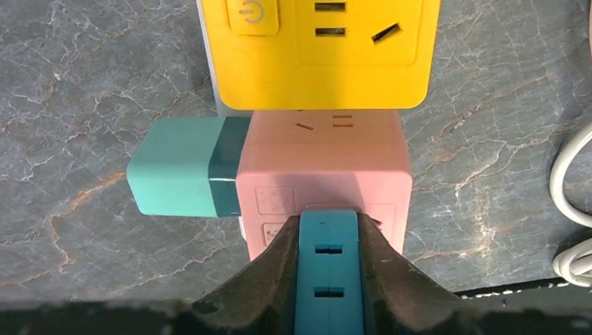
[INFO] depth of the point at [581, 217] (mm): 249
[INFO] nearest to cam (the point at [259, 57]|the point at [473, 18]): point at [259, 57]
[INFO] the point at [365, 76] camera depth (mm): 112
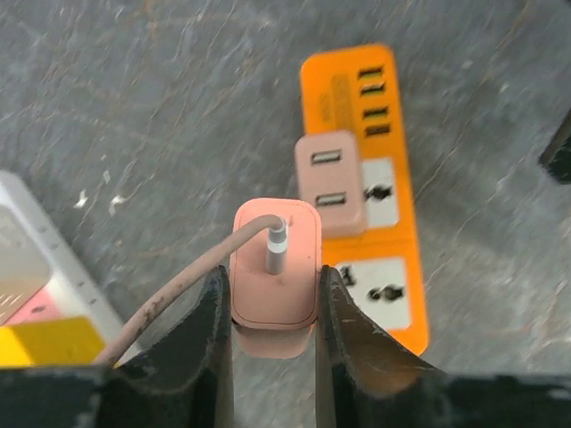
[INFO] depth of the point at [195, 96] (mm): 292
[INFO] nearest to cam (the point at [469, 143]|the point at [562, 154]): point at [562, 154]
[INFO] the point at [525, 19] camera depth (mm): 262
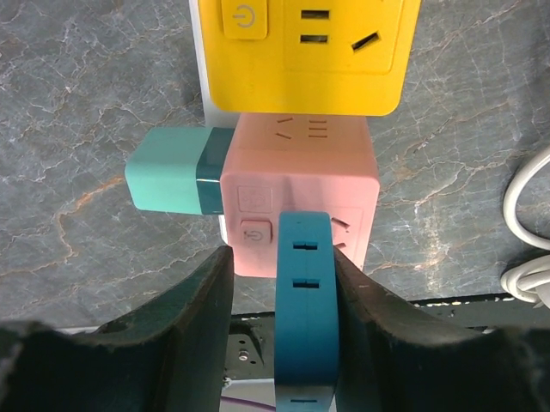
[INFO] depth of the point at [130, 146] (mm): 237
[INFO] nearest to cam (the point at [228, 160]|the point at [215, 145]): point at [228, 160]
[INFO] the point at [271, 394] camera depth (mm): 449
